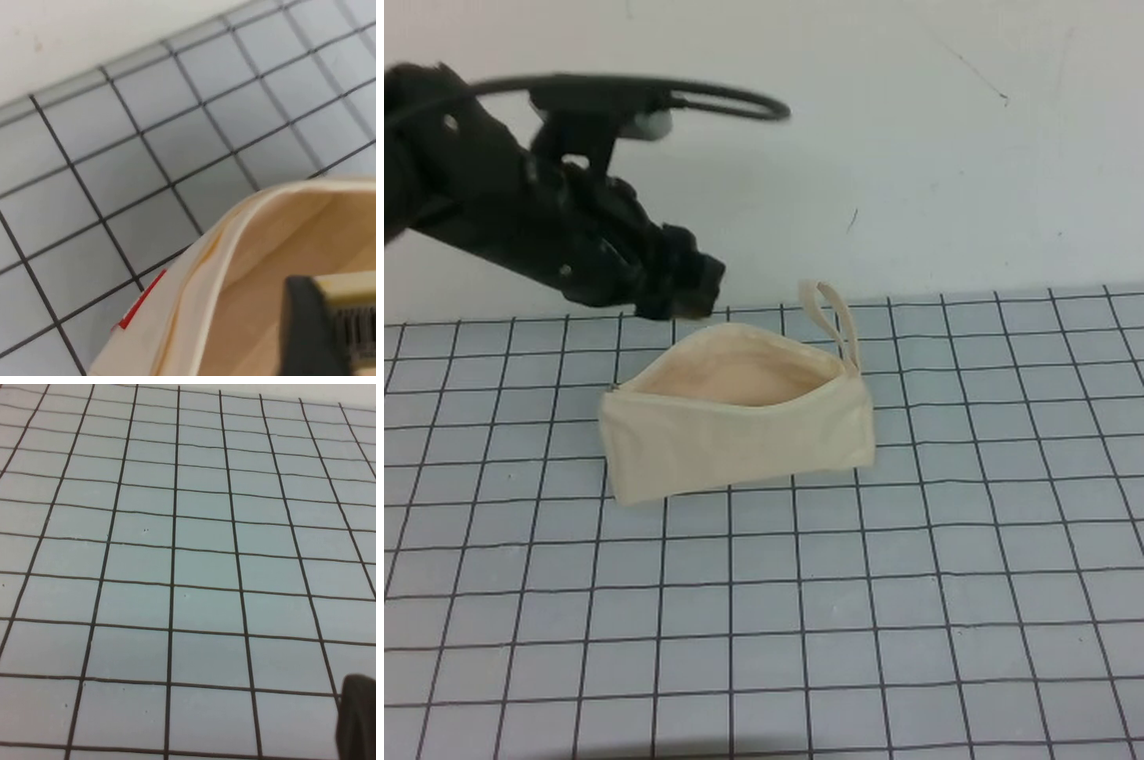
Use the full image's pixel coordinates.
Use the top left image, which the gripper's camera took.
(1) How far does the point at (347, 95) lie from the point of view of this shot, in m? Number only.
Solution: 0.362
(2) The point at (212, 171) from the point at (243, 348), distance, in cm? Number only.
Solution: 11.6
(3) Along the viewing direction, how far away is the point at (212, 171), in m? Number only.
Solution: 0.321
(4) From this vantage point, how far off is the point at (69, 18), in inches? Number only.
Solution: 10.8
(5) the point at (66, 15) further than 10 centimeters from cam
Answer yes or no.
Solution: Yes.
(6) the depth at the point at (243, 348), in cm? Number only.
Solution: 27.2
